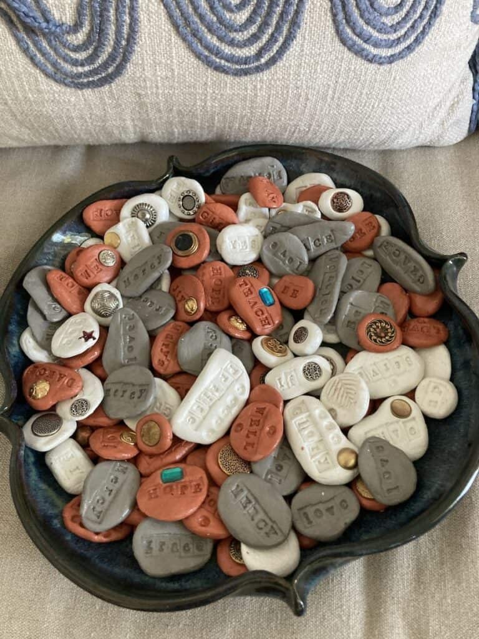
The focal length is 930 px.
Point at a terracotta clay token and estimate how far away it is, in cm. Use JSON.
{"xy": [173, 493], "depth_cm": 54.9}
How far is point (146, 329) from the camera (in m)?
0.622
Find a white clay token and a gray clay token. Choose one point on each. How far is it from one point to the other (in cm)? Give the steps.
White clay token: at (213, 399), depth ≈ 58.1 cm
Gray clay token: at (168, 548), depth ≈ 54.2 cm
Offset in the image plane ≈ 8.7 cm
Depth offset = 58.1 - 54.2 = 3.9 cm
Total distance = √(offset in the image plane² + depth offset²) = √(8.7² + 3.9²) = 9.5 cm
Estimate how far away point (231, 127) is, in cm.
69.0
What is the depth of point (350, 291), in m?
0.626
